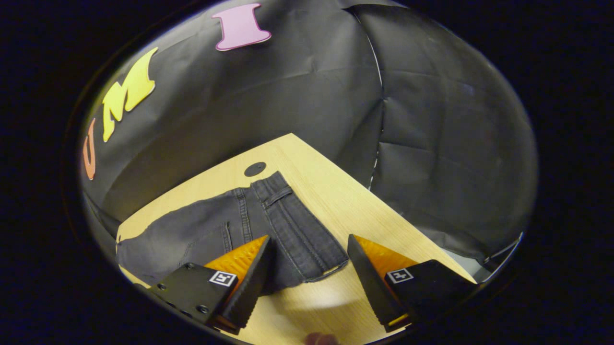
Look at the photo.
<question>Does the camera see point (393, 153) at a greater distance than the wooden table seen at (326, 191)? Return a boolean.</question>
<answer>true</answer>
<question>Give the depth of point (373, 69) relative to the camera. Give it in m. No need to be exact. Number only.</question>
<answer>0.40</answer>
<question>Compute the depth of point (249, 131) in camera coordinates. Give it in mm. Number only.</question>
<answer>407</answer>
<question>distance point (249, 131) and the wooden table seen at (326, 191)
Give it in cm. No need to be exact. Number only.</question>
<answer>32</answer>
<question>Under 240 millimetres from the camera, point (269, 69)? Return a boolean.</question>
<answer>false</answer>
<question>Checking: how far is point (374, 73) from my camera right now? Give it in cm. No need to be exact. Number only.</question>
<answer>41</answer>
